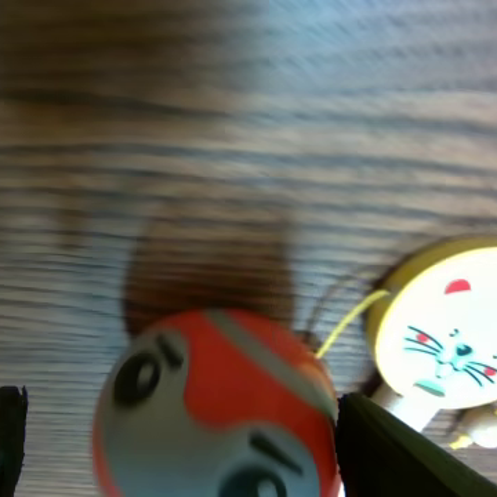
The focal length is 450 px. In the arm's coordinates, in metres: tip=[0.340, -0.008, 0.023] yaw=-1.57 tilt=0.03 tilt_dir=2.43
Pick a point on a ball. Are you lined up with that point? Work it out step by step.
Ball: pixel (216, 407)
Spot straight below the gripper: (180, 408)
Gap right in the image ~ 0.007 m
Gap up in the image ~ 0.009 m
Image right, in the arm's axes = (cos(yaw), sin(yaw)) = (cos(-1.57), sin(-1.57)) = (0.001, -1.000)
Image up, in the arm's axes = (-sin(yaw), cos(yaw)) = (1.000, 0.001)
Move = gap right * image right + gap up * image up = 0.007 * (0.001, -1.000) + 0.009 * (1.000, 0.001) = (0.009, -0.007) m
New position = tip + move = (0.340, -0.008) + (0.009, -0.007) = (0.349, -0.015) m
Distance to move = sqrt(0.009**2 + (-0.007)**2) = 0.011 m
Lined up (within 0.02 m)? 0.011 < 0.02, so yes
